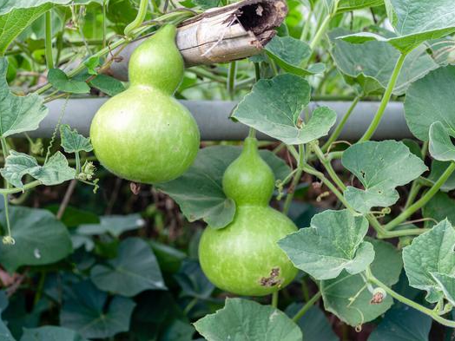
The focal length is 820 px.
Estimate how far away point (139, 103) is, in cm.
89.6
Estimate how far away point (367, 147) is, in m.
0.931
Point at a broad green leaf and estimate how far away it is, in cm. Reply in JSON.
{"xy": [6, 9], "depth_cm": 93.5}
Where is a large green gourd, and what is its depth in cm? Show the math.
Pixel: (148, 117)
Endpoints: (136, 181), (166, 25)
Apparent size = √((166 − 136)² + (181 − 25)²) = 159 px
True size ≈ 17.4 cm
Distance = focal length × true size ÷ apparent size = 820 × 17.4 ÷ 159 = 89.7 cm
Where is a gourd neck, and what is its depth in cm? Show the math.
Pixel: (157, 62)
Endpoints: (152, 88), (168, 24)
Apparent size = √((168 − 152)² + (88 − 24)²) = 66 px
True size ≈ 7.5 cm
Distance = focal length × true size ÷ apparent size = 820 × 7.5 ÷ 66 = 93.2 cm
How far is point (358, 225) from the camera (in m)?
0.881
